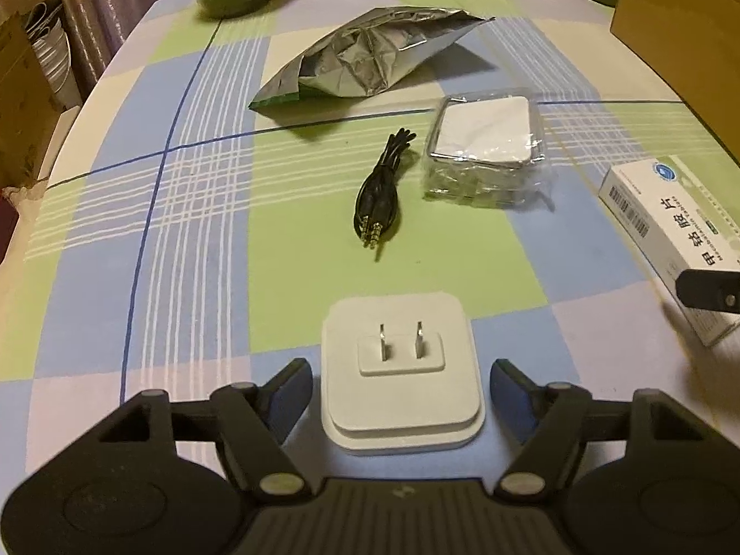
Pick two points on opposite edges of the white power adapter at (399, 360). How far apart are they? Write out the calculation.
Actual size ≈ 6.3 cm
Opposite edges: (396, 295), (405, 449)
Size in the image = √((405 - 396)² + (449 - 295)²) = 154 px
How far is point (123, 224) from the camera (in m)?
0.226
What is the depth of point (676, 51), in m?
0.318
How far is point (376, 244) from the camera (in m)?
0.217
